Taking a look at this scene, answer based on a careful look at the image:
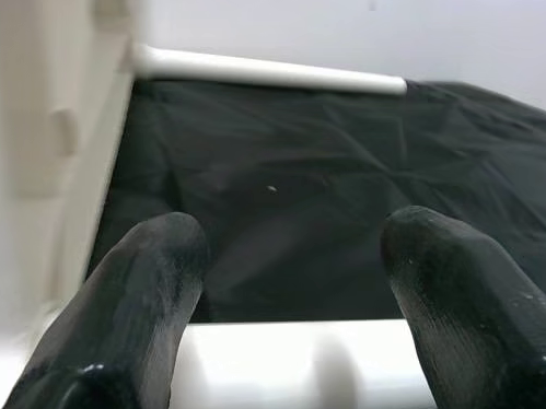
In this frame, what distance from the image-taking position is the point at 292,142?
15.99 inches

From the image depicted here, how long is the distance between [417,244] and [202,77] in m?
0.509

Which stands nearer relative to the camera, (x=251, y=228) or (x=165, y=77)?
(x=251, y=228)

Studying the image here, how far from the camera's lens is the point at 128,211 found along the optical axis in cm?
27.0

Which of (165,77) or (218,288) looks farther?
(165,77)

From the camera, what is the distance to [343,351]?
14.2 cm

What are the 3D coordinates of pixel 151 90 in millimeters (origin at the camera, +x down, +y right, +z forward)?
(-131, -139, 501)

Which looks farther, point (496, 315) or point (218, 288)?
point (218, 288)

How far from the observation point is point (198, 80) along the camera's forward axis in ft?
1.836

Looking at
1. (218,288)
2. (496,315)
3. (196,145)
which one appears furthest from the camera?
(196,145)

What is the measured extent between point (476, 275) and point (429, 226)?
1.8 cm

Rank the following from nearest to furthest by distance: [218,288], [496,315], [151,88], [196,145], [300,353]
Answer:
[496,315] → [300,353] → [218,288] → [196,145] → [151,88]

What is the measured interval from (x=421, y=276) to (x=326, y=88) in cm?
53.8

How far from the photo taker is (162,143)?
37.0 cm

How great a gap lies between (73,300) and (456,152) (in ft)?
1.377

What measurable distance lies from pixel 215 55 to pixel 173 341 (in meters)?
0.565

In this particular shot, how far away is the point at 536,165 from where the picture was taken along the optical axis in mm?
417

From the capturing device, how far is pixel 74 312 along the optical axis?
6.1 cm

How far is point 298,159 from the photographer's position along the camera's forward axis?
372 mm

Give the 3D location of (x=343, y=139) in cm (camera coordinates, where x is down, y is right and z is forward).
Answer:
(-6.2, 6.6, 42.6)

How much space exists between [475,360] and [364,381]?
0.076 m

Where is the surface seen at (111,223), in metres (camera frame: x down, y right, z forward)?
(0.011, -0.095, 0.257)

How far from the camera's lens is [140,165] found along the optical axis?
0.328 m
